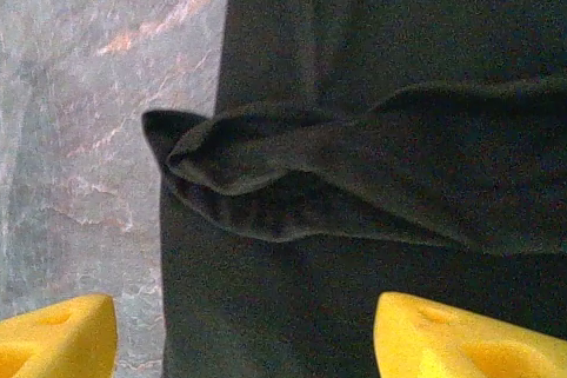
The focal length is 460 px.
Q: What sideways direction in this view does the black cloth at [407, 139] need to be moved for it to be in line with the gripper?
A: left
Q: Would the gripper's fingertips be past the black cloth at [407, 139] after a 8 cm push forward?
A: Yes.
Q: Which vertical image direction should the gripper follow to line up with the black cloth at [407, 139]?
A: up
